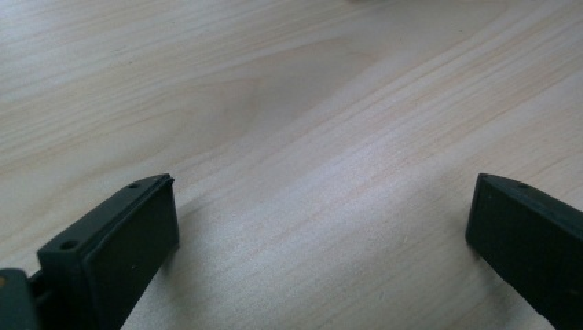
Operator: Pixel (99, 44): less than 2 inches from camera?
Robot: No.
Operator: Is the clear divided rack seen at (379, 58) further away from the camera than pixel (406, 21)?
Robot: The camera can't see the clear divided rack from here.
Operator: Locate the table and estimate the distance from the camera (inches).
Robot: (289, 138), 4.4 inches
